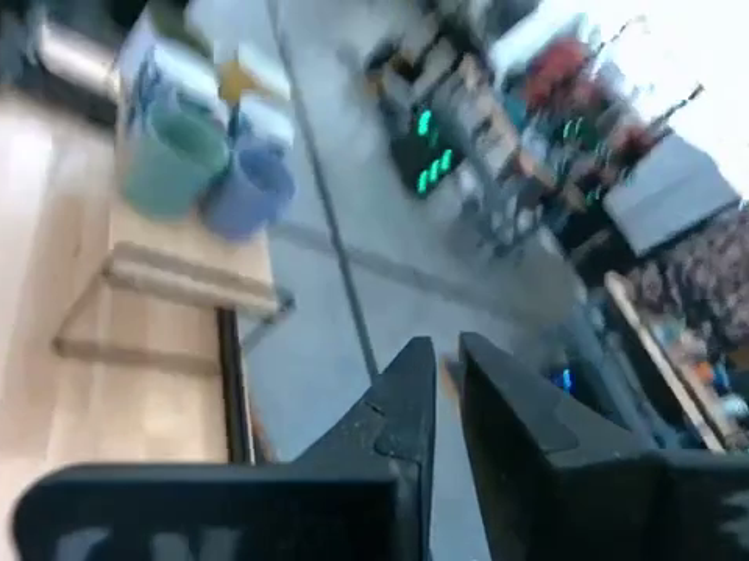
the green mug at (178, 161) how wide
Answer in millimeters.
92 millimeters or so.
